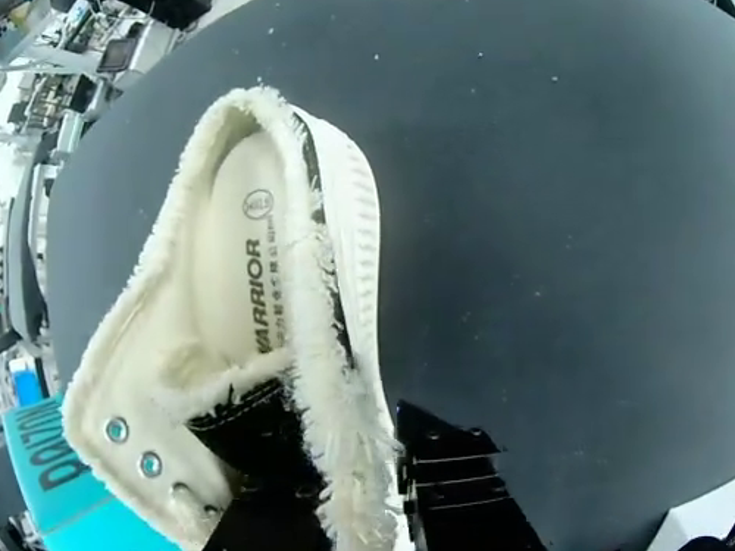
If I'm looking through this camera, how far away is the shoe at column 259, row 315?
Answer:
about 9.8 cm
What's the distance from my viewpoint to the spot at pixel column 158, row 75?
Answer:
about 17.4 cm
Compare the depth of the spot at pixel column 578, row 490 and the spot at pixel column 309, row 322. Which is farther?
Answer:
the spot at pixel column 578, row 490
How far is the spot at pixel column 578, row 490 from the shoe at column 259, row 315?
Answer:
about 17.0 cm
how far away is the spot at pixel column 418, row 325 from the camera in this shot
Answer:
about 12.3 cm
